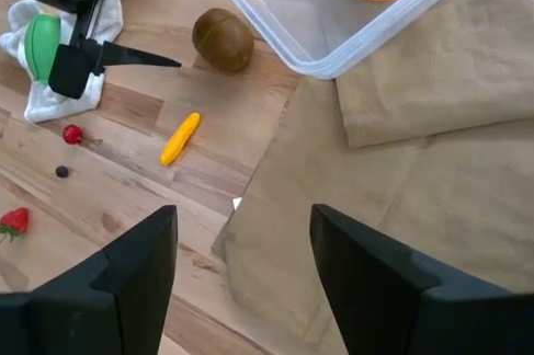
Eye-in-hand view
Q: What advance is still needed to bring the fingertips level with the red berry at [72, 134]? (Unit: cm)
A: 33 centimetres.
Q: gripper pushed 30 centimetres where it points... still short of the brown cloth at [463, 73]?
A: Nope.
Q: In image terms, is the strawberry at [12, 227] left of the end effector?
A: Yep.
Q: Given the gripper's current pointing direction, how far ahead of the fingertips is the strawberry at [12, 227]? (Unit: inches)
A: 12 inches.
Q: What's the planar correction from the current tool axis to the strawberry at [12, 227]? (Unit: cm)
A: Left: 27 centimetres and down: 19 centimetres.
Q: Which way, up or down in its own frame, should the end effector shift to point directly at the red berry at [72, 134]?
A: Down.
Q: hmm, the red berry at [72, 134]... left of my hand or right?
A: Left.
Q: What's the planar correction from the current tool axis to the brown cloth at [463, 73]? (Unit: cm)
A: Right: 18 centimetres and up: 2 centimetres.
